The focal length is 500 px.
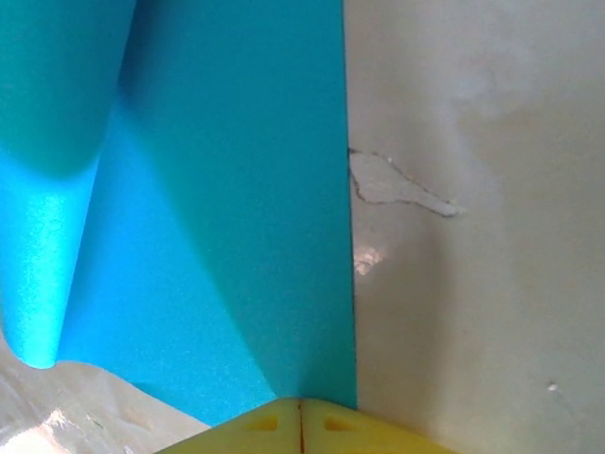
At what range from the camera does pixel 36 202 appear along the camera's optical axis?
0.304 feet

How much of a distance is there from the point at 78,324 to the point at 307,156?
92 millimetres

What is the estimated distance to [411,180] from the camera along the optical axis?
6.4 centimetres

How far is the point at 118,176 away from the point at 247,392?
5.0cm

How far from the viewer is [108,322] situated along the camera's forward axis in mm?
122

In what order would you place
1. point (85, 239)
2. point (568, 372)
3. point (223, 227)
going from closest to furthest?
point (568, 372), point (223, 227), point (85, 239)

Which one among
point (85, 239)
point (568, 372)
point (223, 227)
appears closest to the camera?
point (568, 372)

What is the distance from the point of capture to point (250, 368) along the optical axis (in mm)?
96

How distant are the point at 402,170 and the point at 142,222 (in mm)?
57

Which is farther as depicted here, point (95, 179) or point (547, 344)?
point (95, 179)

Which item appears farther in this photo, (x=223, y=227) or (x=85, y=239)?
(x=85, y=239)

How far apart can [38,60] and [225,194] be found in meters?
0.03

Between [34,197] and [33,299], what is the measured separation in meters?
0.04

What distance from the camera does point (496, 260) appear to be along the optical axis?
0.06m

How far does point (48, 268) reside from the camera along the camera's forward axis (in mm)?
108

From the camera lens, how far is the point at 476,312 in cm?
6.5

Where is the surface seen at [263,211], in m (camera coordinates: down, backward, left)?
(-0.003, -0.080, 0.006)

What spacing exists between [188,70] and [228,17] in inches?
0.46

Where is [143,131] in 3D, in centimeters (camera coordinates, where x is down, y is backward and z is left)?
(-1.7, -8.8, 2.8)

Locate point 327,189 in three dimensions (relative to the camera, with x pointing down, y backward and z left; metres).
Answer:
(-0.005, -0.072, -0.004)

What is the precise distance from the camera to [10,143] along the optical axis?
0.275 ft

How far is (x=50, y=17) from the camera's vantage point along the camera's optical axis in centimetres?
6.8
